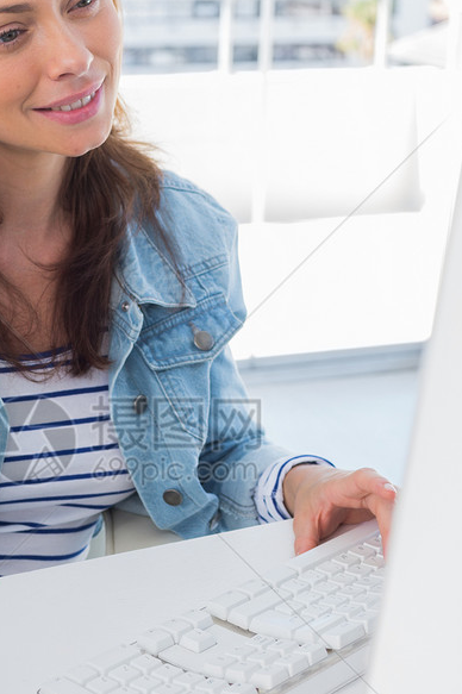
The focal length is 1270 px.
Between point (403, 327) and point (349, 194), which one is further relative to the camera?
point (349, 194)

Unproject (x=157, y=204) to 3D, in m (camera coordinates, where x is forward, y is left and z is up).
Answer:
(1.27, 0.07, 0.14)

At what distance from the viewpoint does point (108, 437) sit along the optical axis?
45.7 inches

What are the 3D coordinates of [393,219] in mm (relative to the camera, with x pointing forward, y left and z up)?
(2055, -254, 199)

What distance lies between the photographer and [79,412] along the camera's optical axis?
1.15 metres

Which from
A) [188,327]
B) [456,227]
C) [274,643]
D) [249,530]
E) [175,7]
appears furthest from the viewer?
[175,7]

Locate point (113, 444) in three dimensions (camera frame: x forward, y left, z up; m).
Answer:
(1.16, 0.11, -0.09)

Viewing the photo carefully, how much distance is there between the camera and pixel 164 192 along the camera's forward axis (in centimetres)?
130

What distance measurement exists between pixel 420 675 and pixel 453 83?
9.19ft

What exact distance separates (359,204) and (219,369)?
1906 mm

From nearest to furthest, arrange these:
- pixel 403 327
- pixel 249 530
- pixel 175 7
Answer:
1. pixel 249 530
2. pixel 403 327
3. pixel 175 7

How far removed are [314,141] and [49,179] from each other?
209 centimetres

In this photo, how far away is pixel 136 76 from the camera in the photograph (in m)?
3.23

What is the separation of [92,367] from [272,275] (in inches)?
77.8

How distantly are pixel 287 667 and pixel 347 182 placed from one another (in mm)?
2596

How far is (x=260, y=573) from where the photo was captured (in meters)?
0.92

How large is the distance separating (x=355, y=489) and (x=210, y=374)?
310 mm

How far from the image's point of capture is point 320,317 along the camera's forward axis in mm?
2964

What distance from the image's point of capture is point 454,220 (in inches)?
13.4

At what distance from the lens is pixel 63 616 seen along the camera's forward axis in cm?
84

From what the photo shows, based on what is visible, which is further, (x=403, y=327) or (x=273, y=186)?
(x=273, y=186)

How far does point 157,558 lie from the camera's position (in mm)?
931
